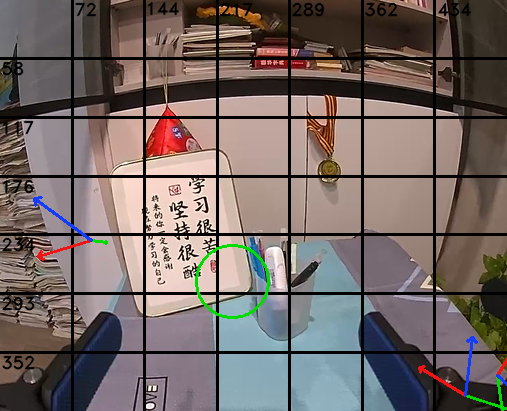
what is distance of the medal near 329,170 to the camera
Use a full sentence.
The depth at the medal near 329,170 is 736 mm.
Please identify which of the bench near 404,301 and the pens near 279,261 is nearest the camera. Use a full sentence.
When the bench near 404,301 and the pens near 279,261 are compared by distance to the camera, the closer is the pens.
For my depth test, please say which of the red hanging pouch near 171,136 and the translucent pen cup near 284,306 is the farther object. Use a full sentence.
When the red hanging pouch near 171,136 and the translucent pen cup near 284,306 are compared by camera distance, the farther is the red hanging pouch.
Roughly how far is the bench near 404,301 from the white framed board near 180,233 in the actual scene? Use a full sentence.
The straight-line distance between the bench near 404,301 and the white framed board near 180,233 is 385 mm.
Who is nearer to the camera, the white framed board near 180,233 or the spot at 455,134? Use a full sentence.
Of the white framed board near 180,233 and the spot at 455,134, the camera is closer to the white framed board near 180,233.
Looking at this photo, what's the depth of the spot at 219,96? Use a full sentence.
By my estimate, the spot at 219,96 is 681 mm from the camera.
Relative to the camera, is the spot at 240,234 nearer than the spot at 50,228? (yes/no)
yes
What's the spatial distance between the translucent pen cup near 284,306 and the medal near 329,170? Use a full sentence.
The real-world distance between the translucent pen cup near 284,306 and the medal near 329,170 is approximately 486 mm.
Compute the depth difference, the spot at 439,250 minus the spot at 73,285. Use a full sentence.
Behind the spot at 73,285, at a greater camera distance, sits the spot at 439,250, by 117 mm.
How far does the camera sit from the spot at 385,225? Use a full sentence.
The depth at the spot at 385,225 is 828 mm.
